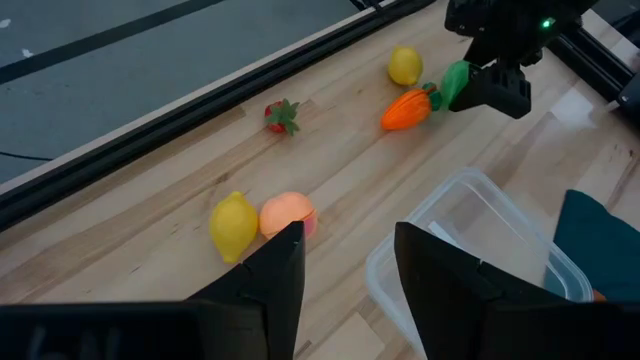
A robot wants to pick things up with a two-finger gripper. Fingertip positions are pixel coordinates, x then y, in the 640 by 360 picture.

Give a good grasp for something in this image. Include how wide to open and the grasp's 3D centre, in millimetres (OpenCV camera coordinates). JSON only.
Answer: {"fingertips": [[374, 57], [430, 79]], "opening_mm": 83, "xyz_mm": [108, -155, 437]}

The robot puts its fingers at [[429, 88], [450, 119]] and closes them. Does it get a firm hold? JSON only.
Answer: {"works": false, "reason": "slips"}

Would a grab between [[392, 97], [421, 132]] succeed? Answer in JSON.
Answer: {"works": true}

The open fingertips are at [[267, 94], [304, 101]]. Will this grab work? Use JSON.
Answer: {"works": false, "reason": "misses"}

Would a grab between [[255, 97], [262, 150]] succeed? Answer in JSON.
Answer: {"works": false, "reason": "slips"}

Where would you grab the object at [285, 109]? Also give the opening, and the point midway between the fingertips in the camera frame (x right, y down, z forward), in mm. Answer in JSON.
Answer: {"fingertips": [[254, 133], [308, 112]], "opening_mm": 69, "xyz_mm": [-45, -68, 365]}

